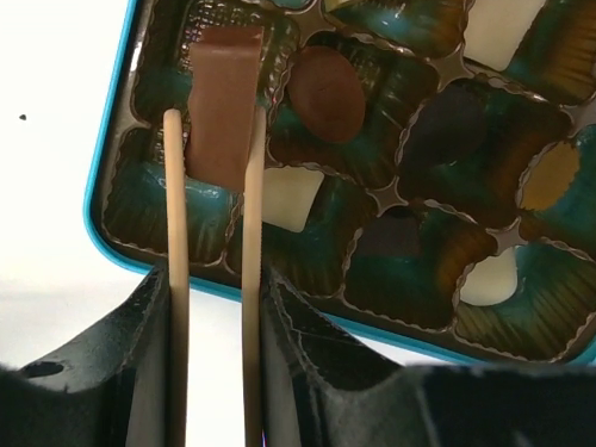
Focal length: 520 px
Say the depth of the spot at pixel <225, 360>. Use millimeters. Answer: Around 257 millimeters.
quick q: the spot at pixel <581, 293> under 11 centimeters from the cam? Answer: no
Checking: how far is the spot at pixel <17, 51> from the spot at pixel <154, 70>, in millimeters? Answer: ~73 millimeters
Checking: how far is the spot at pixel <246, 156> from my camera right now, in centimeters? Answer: It's roughly 12 centimeters from the lens.
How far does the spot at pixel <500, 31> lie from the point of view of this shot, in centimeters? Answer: I'd say 18 centimeters.
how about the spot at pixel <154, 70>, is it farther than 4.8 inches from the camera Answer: yes
